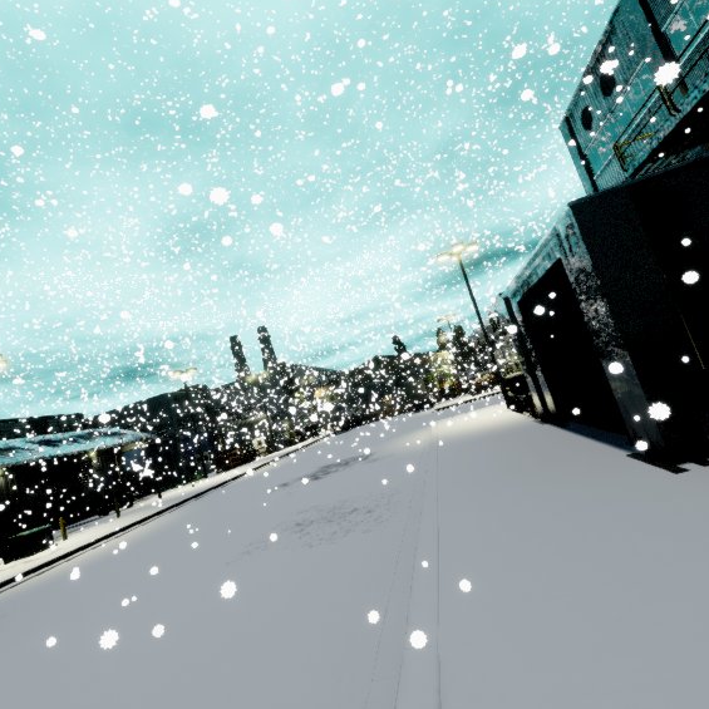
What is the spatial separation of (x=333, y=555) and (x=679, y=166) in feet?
31.3

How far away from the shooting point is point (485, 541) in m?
5.97

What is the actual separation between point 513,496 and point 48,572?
16.8 meters

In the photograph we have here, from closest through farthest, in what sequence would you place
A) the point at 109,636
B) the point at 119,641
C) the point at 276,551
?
the point at 109,636
the point at 119,641
the point at 276,551

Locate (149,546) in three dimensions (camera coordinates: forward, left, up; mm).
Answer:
(14125, 7305, -6846)

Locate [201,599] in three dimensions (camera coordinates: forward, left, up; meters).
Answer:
(7.59, 2.92, -4.66)

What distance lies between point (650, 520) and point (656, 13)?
1891 cm

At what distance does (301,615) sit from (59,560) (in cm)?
1577

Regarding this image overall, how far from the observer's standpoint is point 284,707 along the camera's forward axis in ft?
13.1

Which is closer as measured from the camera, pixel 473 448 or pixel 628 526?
pixel 628 526

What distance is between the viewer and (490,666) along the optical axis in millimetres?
3422

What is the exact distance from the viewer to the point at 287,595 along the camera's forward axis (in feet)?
21.9

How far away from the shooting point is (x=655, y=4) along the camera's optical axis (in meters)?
14.8

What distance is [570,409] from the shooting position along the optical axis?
43.9 ft

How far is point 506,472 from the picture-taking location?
9.51 meters

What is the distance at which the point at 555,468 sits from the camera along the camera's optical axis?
8.70 meters

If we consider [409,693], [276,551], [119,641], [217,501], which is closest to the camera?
[409,693]

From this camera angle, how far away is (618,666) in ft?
10.1

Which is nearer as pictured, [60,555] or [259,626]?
[259,626]

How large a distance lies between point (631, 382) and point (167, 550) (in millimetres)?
13478

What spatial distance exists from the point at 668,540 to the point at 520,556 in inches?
62.8

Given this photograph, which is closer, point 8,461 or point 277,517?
point 277,517

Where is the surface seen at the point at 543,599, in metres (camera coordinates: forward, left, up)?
(4.15, -1.91, -2.47)
